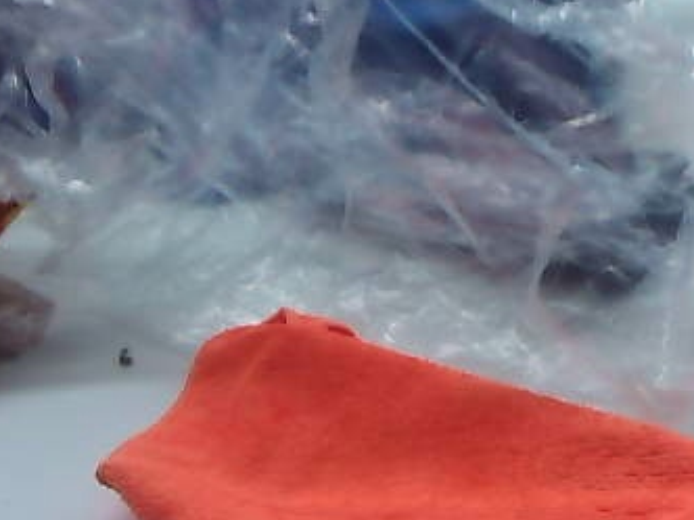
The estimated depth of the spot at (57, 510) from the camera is 32.5 cm.
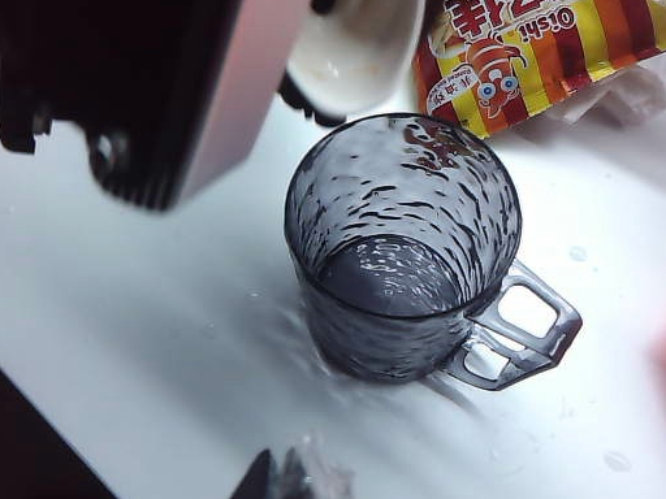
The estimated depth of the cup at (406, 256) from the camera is 27.9 cm.
